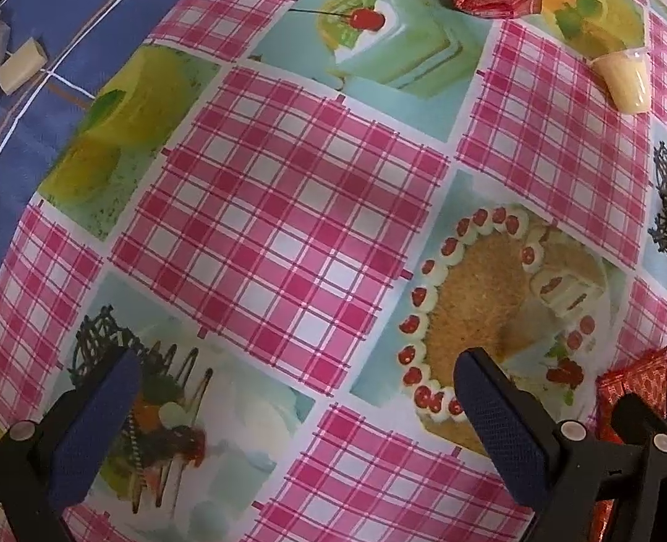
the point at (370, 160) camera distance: 6.7 inches
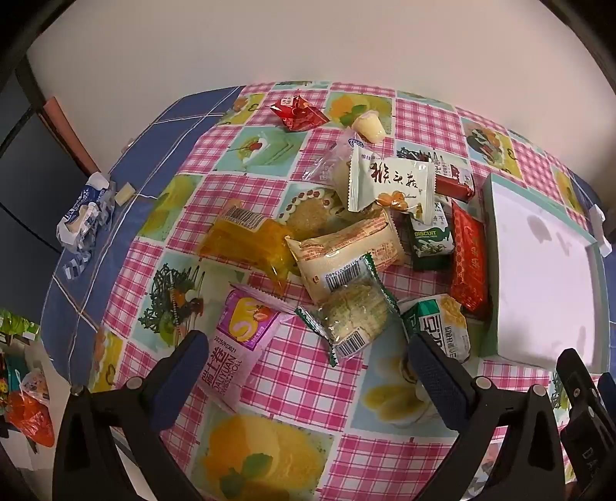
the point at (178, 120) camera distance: 16.1 inches
